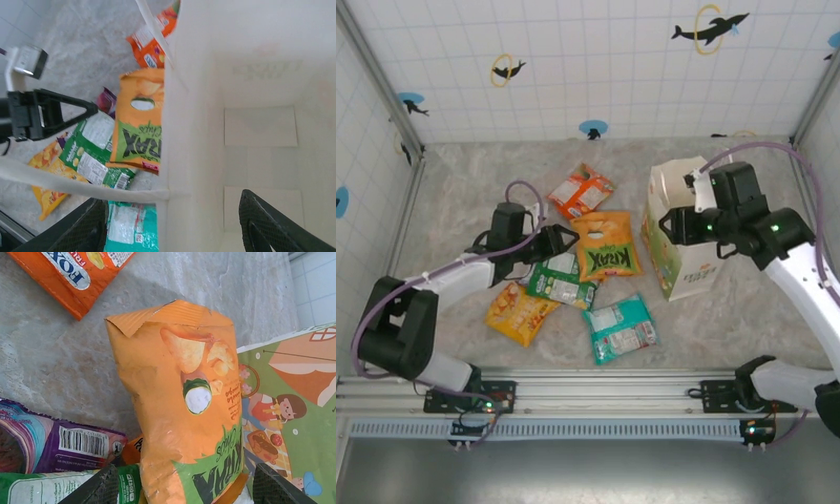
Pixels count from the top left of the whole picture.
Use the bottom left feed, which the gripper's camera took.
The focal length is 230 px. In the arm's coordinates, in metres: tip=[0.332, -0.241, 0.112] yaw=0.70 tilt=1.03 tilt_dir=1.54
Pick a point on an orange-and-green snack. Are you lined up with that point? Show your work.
Orange-and-green snack: pixel (183, 401)
Going straight down, the gripper lands at: (92, 466)
Error right in the image ≈ 0.026 m
Error up in the image ≈ 0.039 m
Image right, in the arm's axes = (cos(yaw), sin(yaw)) = (cos(0.70), sin(0.70)) = (0.765, 0.644)
Image up, in the arm's axes = (-sin(yaw), cos(yaw)) = (-0.644, 0.765)
Move = error right × image right + error up × image up = 0.026 × (0.765, 0.644) + 0.039 × (-0.644, 0.765) = (-0.005, 0.047) m
Goal = tip + move = (0.332, -0.241) + (-0.005, 0.047) = (0.327, -0.194) m
Distance to move = √((-0.005)² + 0.047²) = 0.047 m
Lined up (within 0.02 m)? 0.047 ≥ 0.02, so no
